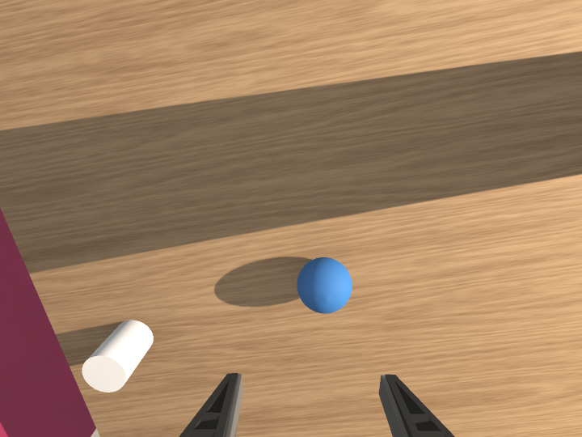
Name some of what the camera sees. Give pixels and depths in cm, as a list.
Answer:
- ball (324, 285): 22.3 cm
- cylinder (117, 356): 24.2 cm

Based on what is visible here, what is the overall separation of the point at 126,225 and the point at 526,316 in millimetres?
349

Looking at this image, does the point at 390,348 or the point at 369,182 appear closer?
the point at 369,182

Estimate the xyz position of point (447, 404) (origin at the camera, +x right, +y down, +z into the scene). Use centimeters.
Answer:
(14.9, 17.7, 29.7)

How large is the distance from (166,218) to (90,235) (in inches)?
2.65

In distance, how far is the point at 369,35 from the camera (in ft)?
0.70

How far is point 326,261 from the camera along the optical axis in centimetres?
23.4

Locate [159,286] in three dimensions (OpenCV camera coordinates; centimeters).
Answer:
(-11.5, 6.0, 27.3)

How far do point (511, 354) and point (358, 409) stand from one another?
0.15m

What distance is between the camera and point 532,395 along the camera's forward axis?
11.47 inches

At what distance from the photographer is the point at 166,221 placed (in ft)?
0.84

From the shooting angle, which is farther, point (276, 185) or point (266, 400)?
point (266, 400)

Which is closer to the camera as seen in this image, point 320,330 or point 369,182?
point 369,182

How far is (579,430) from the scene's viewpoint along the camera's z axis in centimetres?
30.1

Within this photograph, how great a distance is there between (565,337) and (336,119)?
27.6 cm

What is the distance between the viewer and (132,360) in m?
0.25

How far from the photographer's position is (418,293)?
266mm

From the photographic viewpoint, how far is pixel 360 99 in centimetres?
22.6
